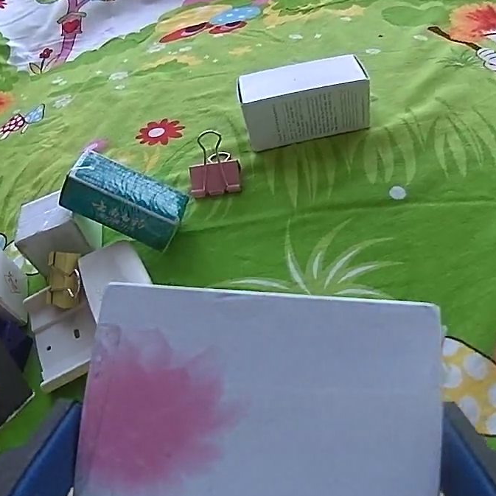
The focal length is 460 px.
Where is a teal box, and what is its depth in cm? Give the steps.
Position in the image: (127, 197)
Edges: (110, 229), (136, 172)
Span in the image = sqrt((136 - 110)^2 + (229 - 172)^2) = 63 px
Physical span ≈ 3.6 cm
Distance = focal length * physical span / span in the image = 460 * 3.6 / 63 = 26.3 cm
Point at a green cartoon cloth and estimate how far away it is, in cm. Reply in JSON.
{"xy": [473, 201], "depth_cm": 24.9}
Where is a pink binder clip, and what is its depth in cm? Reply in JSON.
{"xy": [215, 175], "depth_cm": 28.5}
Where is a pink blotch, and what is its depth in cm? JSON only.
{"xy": [155, 416], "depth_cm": 9.7}
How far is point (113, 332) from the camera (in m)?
0.106
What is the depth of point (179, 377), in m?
0.101
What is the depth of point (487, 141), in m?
0.271
